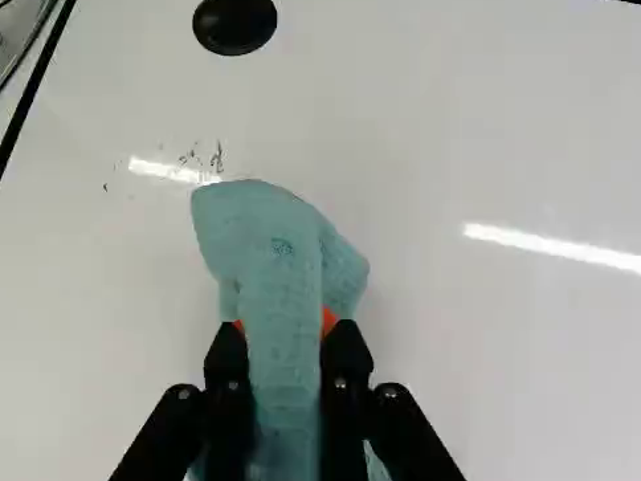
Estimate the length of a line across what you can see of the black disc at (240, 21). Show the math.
True size ≈ 9.0 cm
Opposite edges: (192, 21), (277, 21)
Size in pixels = 277 - 192 = 85 px
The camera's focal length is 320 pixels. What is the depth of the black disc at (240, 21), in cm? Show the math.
Depth = focal length * true size / size in pixels = 320 * 9.0 / 85 = 33.9 cm
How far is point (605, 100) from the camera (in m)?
0.290
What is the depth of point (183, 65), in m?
0.321
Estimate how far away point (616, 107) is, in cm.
28.8
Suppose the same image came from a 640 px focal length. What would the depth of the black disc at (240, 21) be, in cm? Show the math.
Depth = focal length * true size / size in pixels = 640 * 9.0 / 85 = 67.8 cm
